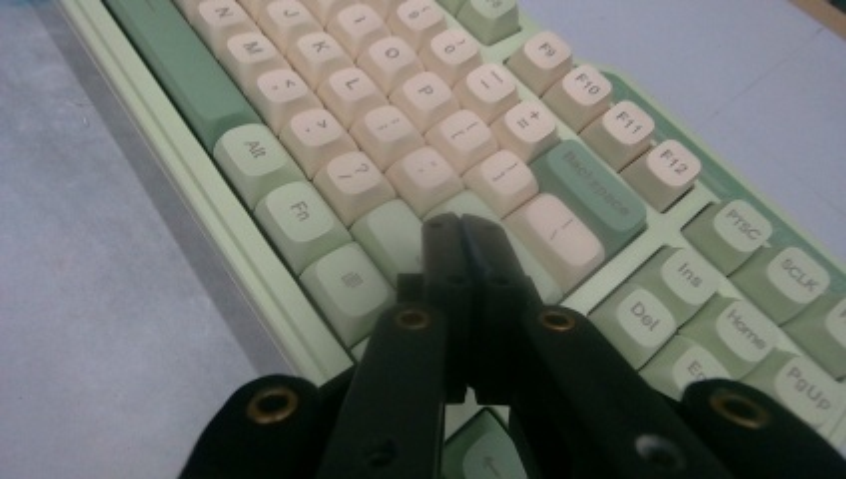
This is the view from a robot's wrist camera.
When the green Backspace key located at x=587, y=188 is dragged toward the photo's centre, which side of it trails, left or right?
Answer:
right
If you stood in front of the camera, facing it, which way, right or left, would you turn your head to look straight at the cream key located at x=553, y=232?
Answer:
left
